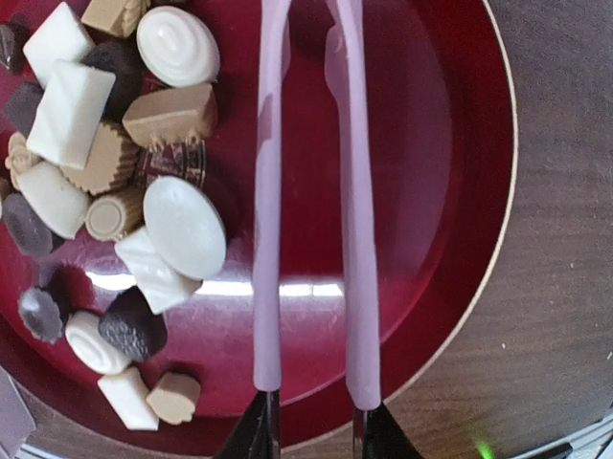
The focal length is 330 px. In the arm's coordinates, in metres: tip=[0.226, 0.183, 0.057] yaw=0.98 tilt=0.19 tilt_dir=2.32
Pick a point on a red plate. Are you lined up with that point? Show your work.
Red plate: at (439, 95)
Where the gripper would land: (310, 321)
Error right in the picture ≈ 0.054 m
Error up in the picture ≈ 0.098 m
Picture right, in the arm's axes = (cos(yaw), sin(yaw)) = (cos(0.98), sin(0.98)) = (0.557, 0.830)
Picture up, in the arm's axes = (-sin(yaw), cos(yaw)) = (-0.830, 0.557)
Move = error right × picture right + error up × picture up = 0.054 × (0.557, 0.830) + 0.098 × (-0.830, 0.557) = (-0.051, 0.099) m
Goal = tip + move = (0.226, 0.183) + (-0.051, 0.099) = (0.175, 0.282) m
Length of the move = √((-0.051)² + 0.099²) = 0.111 m
Lined up (within 0.02 m)? 0.111 ≥ 0.02, so no
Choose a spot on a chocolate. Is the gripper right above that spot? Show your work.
Chocolate: at (130, 327)
Where the gripper would land: (310, 321)
Error right in the picture ≈ -0.077 m
Error up in the picture ≈ 0.006 m
Picture right, in the arm's axes = (cos(yaw), sin(yaw)) = (cos(0.98), sin(0.98)) = (0.557, 0.830)
Picture up, in the arm's axes = (-sin(yaw), cos(yaw)) = (-0.830, 0.557)
Move = error right × picture right + error up × picture up = -0.077 × (0.557, 0.830) + 0.006 × (-0.830, 0.557) = (-0.048, -0.061) m
Goal = tip + move = (0.226, 0.183) + (-0.048, -0.061) = (0.178, 0.122) m
Length of the move = √((-0.048)² + (-0.061)²) = 0.078 m
Lined up (within 0.02 m)? 0.078 ≥ 0.02, so no
